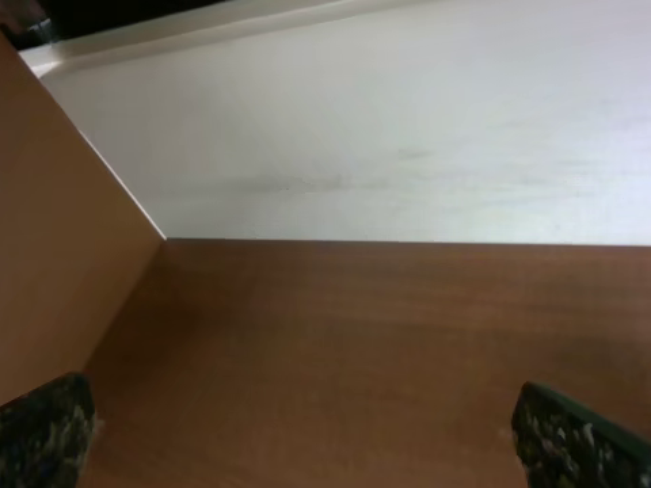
Prompt: pixel [463, 194] vs pixel [312, 241], which is further away
[A] pixel [463, 194] [B] pixel [312, 241]
Response: [B]

Prompt: pixel [354, 224] vs pixel [403, 362], which is further away
[A] pixel [403, 362] [B] pixel [354, 224]
Response: [B]

Prompt: Measure the straight-line distance from pixel [403, 362] to pixel [33, 313].
[A] 0.547 m [B] 0.878 m
Response: [A]

Prompt: Please report the distance between the lens and pixel [585, 67].
[A] 0.969 m [B] 0.454 m
Response: [B]

Prompt: depth of pixel [33, 313]
[A] 0.355 m [B] 0.643 m [C] 0.196 m
Response: [B]

